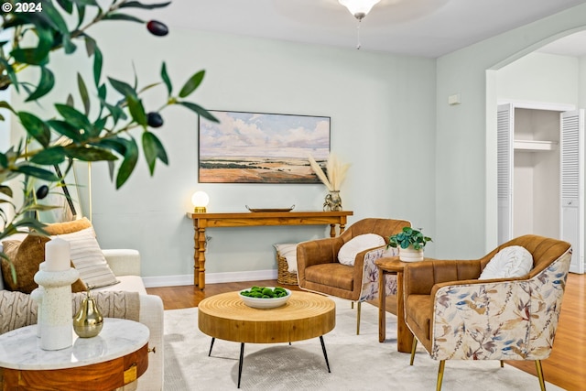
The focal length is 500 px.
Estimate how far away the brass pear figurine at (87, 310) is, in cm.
176.1
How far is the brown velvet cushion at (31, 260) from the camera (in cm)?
219.5
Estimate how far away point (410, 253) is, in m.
3.367
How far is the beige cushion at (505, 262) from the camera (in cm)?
273.5
